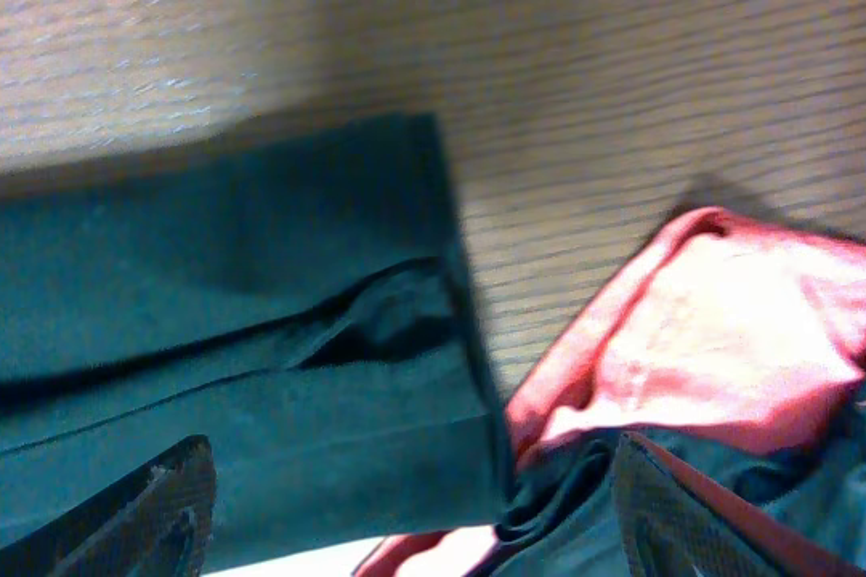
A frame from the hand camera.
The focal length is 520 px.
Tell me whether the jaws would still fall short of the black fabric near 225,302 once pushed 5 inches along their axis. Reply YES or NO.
NO.

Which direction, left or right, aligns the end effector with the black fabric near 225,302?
Left.

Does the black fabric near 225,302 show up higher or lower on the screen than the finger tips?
Higher.

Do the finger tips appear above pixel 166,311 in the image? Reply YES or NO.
NO.

